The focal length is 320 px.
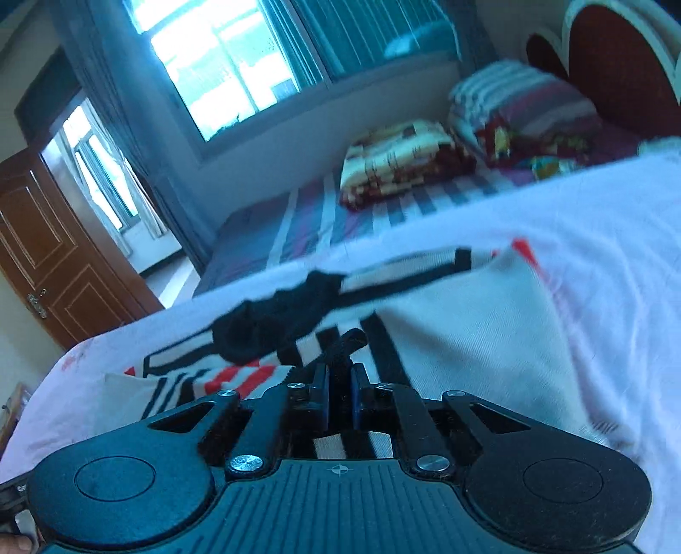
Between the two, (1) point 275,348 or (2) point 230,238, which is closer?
(1) point 275,348

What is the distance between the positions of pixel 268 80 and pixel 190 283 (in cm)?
187.1

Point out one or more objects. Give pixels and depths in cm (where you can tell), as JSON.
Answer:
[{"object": "window", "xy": [238, 64]}, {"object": "wooden door", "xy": [55, 256]}, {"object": "garment", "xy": [345, 345]}, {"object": "striped cloth", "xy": [468, 341], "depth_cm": 18.7}]

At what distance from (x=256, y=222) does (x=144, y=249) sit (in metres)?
2.689

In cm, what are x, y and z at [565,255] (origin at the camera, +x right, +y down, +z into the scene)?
(19.4, -3.4, 22.1)

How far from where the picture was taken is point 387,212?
100.7 cm

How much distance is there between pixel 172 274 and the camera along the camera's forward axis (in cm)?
314.4

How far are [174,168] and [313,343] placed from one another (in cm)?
179.7

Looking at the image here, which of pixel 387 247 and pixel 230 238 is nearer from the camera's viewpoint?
pixel 387 247

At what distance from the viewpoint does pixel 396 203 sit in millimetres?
1034

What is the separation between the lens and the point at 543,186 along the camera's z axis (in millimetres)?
316

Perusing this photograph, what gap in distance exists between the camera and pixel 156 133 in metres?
1.428

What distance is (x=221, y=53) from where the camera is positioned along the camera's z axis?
4.456 ft

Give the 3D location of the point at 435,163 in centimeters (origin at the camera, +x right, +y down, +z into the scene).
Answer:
(32.4, -44.6, 97.7)

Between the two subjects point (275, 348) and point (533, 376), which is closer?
point (533, 376)

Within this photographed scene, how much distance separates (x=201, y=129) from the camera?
1.573 m

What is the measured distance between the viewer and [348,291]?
0.971 feet

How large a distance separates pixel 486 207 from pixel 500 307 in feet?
0.605
